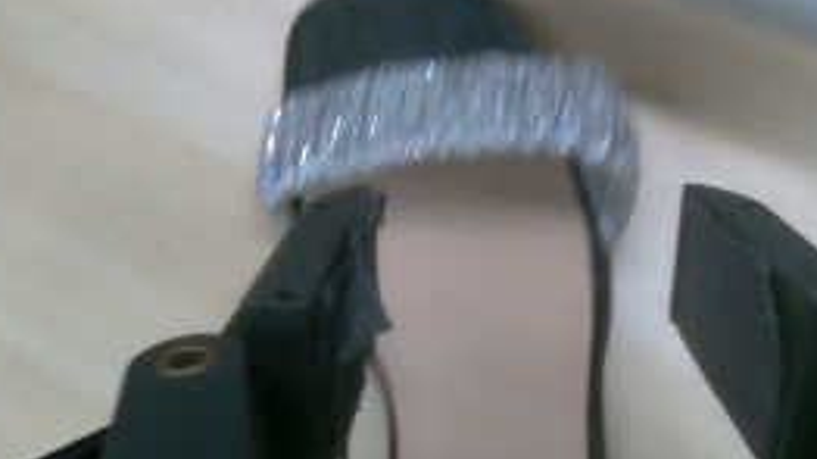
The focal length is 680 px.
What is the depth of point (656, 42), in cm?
20.9
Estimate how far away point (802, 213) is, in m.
0.186
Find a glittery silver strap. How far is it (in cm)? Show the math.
Position in the image: (391, 117)
Edge pixels: (271, 116), (637, 157)
Size in pixels = sqrt((637 - 271)^2 + (157 - 116)^2) = 368 px
Physical size ≈ 9.4 cm
Distance from the camera = focal length * physical size / size in pixels = 680 * 9.4 / 368 = 17.4 cm
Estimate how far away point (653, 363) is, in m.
0.179
